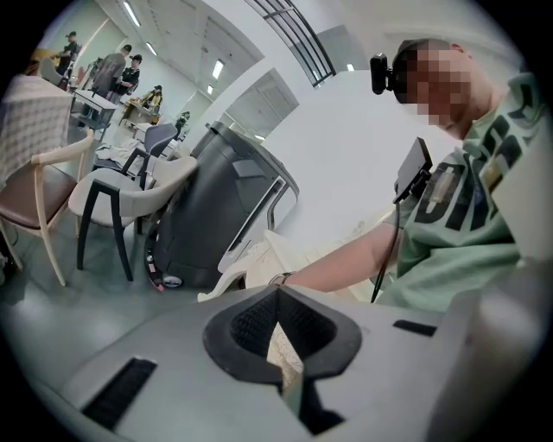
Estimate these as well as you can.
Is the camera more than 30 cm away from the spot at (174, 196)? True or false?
True.
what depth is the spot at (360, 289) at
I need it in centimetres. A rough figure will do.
Looks like 61 cm.
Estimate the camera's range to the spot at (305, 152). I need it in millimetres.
Maybe 1348 mm.
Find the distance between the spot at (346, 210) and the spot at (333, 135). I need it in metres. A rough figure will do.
0.90 m or so.
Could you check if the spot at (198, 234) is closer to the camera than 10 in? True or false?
False.
